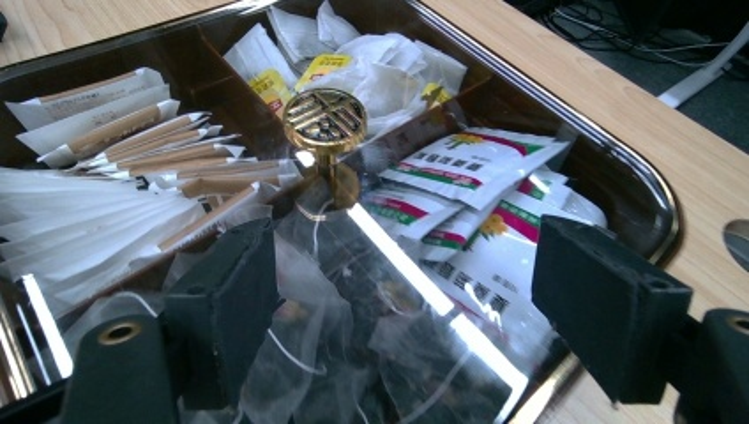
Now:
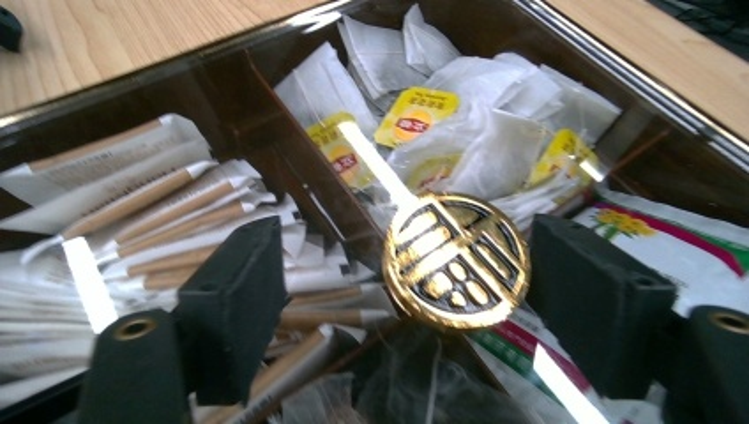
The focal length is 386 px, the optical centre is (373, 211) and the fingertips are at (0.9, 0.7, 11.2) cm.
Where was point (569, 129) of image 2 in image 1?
[435, 82]
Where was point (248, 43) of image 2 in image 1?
[199, 20]
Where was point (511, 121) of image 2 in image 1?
[386, 70]
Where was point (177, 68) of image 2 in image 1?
[147, 35]
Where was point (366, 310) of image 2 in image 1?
[282, 174]
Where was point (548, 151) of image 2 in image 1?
[421, 97]
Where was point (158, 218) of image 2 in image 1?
[135, 138]
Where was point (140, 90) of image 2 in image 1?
[120, 50]
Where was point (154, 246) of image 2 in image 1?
[134, 154]
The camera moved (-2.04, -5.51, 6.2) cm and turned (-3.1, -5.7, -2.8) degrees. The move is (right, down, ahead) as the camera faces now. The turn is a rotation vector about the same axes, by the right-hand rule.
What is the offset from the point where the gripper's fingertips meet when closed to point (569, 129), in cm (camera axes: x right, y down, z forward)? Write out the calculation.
Same point in image 1: (435, 82)
Lens distortion: small
With the camera's turn undone = (435, 82) rotated by (3.1, 5.7, 2.8) degrees = (484, 59)
Parallax in x = 484 - 569 = -85 px
Pixels from centre = 484 - 373 = 111 px
Depth = (focal length * move right - pixels from centre * move ahead) / parallax = (386 * (-2.04) - 111 * 6.2) / (-85) = (-787.44 - 688.2) / (-85) = -1475.64 / (-85) = 17.4 cm
Right of the camera = (x - centre x) * depth / focal length = (569 - 373) * 17.4 / 386 = 8.8 cm
Down from the camera = (y - centre y) * depth / focal length = (129 - 211) * 17.4 / 386 = -3.7 cm
Offset = (right, down, depth) - fingertips = (8.8, -3.7, 17.4) - (0.9, 0.7, 11.2) = (7.9, -4.4, 6.2) cm
Would the fingertips close on that exact spot? no
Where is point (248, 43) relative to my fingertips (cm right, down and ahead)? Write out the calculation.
Same point in image 1: (199, 20)
Lens distortion: small
With the camera's turn undone = (199, 20) rotated by (3.1, 5.7, 2.8) degrees = (249, -6)
Parallax in y = -6 - 43 = -49 px
Pixels from centre = -6 - 211 = -217 px
Depth = (focal length * move down - pixels from centre * move ahead) / parallax = (386 * (-5.51) - (-217) * 6.2) / (-49) = (-2126.86 - (-1345.4)) / (-49) = -781.46 / (-49) = 15.9 cm
Right of the camera = (x - centre x) * depth / focal length = (248 - 373) * 15.9 / 386 = -5.1 cm
Down from the camera = (y - centre y) * depth / focal length = (43 - 211) * 15.9 / 386 = -6.9 cm
Offset = (right, down, depth) - fingertips = (-5.1, -6.9, 15.9) - (0.9, 0.7, 11.2) = (-6.0, -7.6, 4.7) cm
Would the fingertips close on that exact spot? no
